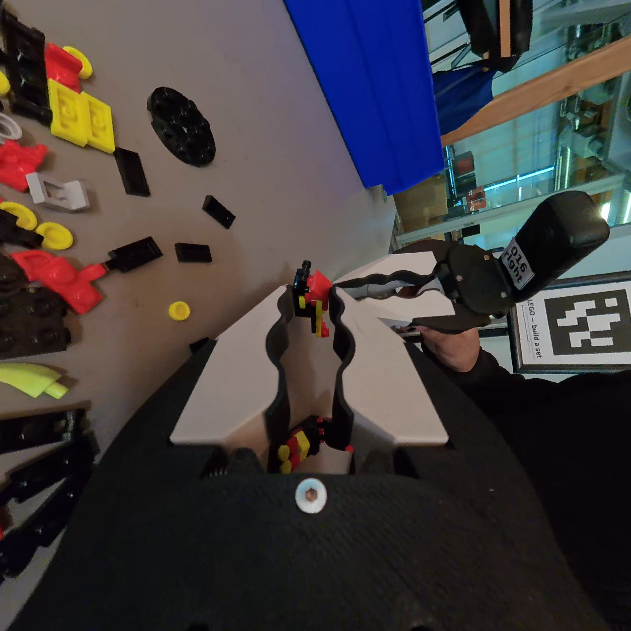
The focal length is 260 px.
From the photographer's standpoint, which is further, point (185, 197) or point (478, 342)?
point (478, 342)

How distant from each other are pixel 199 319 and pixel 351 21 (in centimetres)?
29.4

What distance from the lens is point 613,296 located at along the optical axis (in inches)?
25.15

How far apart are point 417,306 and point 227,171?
0.175 m

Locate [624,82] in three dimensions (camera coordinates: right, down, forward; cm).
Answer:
(307.3, -232.1, 263.5)

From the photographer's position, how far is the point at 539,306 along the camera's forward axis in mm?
709

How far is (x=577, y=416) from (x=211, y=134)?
1.248 feet

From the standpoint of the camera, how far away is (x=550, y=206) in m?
0.179

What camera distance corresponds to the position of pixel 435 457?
60 mm

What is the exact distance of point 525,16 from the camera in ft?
3.331

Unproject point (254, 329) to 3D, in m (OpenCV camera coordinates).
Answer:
(-0.023, 0.005, 0.100)

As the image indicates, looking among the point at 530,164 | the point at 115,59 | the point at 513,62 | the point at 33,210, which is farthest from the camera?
the point at 530,164

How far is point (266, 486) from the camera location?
0.169ft

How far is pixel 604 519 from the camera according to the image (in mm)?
184

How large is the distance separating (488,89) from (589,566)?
2.076m

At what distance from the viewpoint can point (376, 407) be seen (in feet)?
0.235

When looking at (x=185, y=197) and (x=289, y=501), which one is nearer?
(x=289, y=501)
